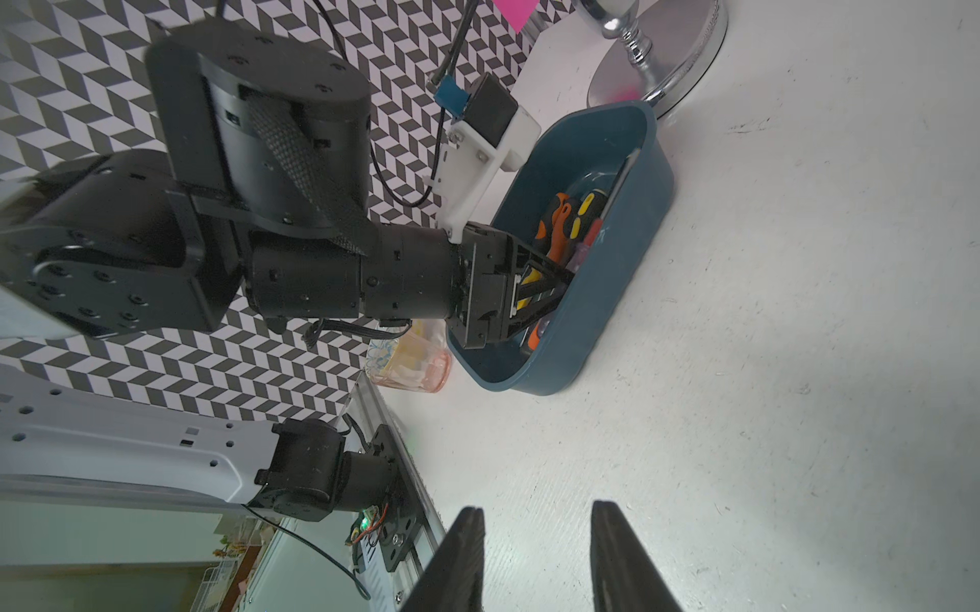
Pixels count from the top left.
### Up or down, and how much, to bring the fingers in line with the dark teal storage box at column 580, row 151 in the wrist camera picture in mm? Roughly is fine. Return JSON. Count down as positive.
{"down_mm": -75}

### hmm, the dark teal storage box... left of my hand or right? Return JSON.
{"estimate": "right"}

